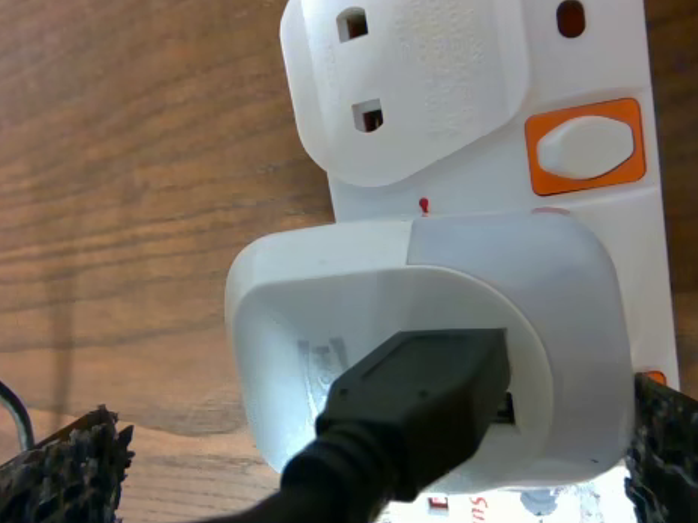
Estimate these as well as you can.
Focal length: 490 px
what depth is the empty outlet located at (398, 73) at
The empty outlet located at (398, 73) sits about 9.5 cm away.
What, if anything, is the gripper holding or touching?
Nothing clearly visible
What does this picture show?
A black plug sits in a white adapter on a white power strip with an orange-framed switch, on a wood-grain surface, with dark, rough-textured gripper fingers at the lower edges.
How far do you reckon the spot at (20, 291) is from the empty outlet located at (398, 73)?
About 17.8 cm apart.
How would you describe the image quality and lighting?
The image is slightly soft, with bright light washing out some of the white surfaces near the bottom.
